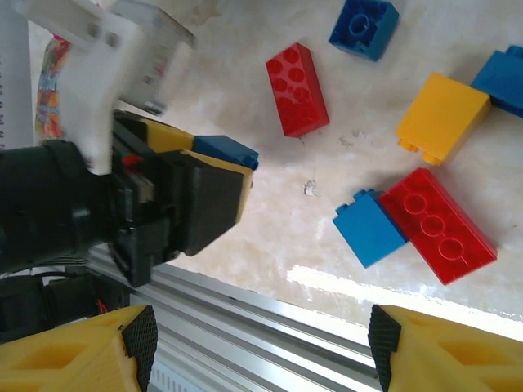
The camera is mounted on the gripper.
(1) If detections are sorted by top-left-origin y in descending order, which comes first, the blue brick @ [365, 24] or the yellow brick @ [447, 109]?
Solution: The yellow brick.
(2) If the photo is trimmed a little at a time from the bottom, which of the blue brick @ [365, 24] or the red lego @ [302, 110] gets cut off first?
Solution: The red lego.
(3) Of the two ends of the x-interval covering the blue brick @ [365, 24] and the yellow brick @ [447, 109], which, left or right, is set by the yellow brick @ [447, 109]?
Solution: Right.
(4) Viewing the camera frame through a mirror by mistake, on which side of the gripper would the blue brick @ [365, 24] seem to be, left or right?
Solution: Left.
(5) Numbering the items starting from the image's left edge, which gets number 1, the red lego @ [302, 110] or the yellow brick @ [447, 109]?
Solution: The red lego.
